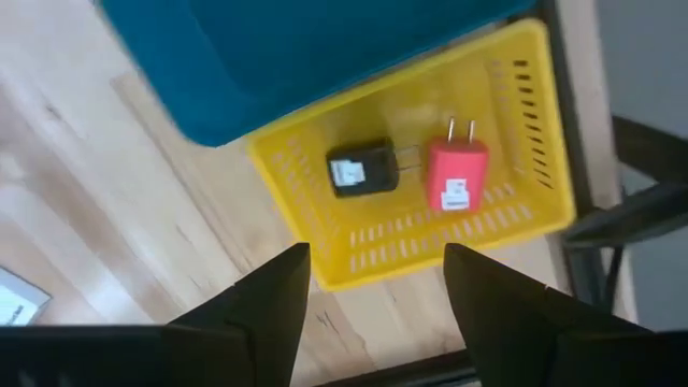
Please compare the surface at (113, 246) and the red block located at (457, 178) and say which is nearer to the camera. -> The red block located at (457, 178) is nearer the lens.
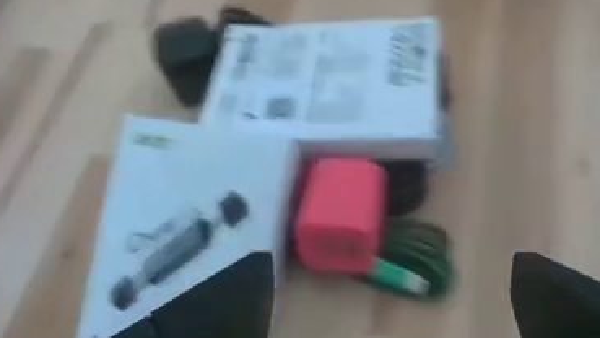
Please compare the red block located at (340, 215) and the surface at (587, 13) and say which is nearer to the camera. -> The red block located at (340, 215) is nearer the lens.
